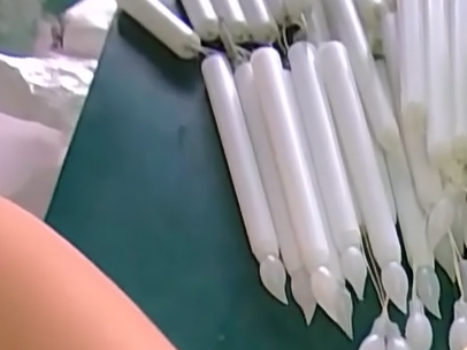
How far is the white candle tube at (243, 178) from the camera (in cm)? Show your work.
Edges: (211, 54), (280, 301)
Real size ≈ 13.1 cm
Size in the image = √((280 - 211)² + (301 - 54)²) = 256 px
Focal length ≈ 670 px
Distance = focal length × real size / size in the image = 670 × 13.1 / 256 = 34.3 cm
